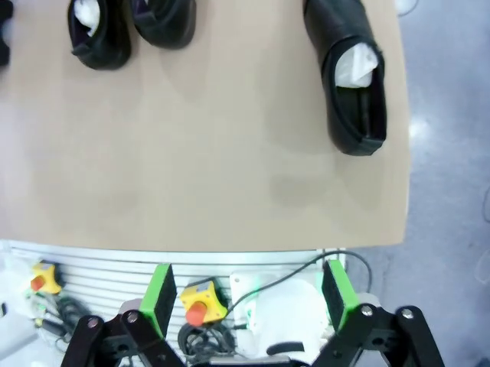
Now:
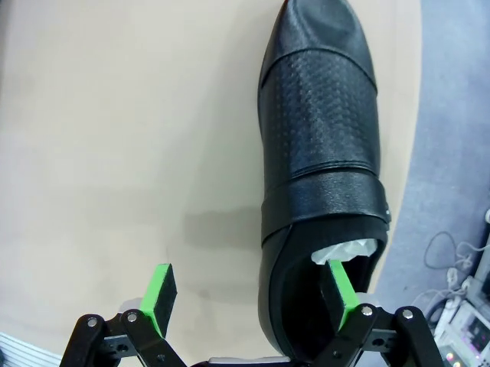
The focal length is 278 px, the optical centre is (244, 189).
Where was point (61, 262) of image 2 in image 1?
[189, 146]
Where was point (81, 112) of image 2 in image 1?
[205, 46]
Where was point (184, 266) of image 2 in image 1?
[278, 127]
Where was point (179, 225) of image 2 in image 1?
[272, 99]
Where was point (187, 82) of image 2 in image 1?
[265, 22]
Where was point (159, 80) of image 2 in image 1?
[249, 23]
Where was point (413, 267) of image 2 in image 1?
[474, 223]
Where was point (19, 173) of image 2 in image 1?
[158, 90]
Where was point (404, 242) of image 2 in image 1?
[461, 198]
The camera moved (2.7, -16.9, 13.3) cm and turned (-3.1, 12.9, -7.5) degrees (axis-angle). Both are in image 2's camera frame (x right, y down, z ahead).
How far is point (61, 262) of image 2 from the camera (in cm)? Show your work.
Same point in image 1: (189, 146)
Lens distortion: too large to triangulate
Depth by eye ≈ 22.5 cm
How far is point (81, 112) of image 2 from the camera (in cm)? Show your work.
Same point in image 1: (205, 46)
Lens distortion: too large to triangulate
Depth by eye ≈ 19.0 cm
